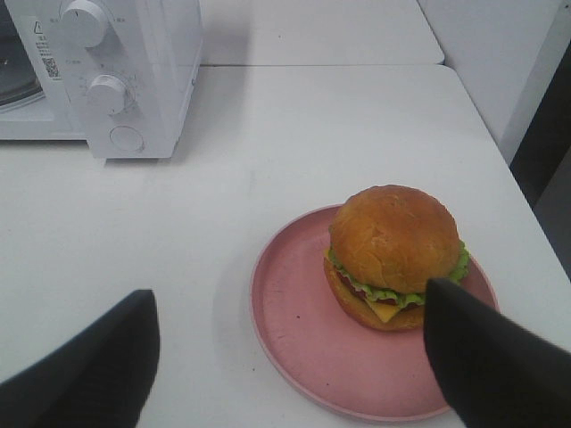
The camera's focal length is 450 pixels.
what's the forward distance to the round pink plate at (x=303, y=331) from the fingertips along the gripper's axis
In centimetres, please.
About 22.3 centimetres

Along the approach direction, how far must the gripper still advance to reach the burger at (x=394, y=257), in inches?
About 7.8 inches

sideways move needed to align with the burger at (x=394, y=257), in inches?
Right 3.2 inches

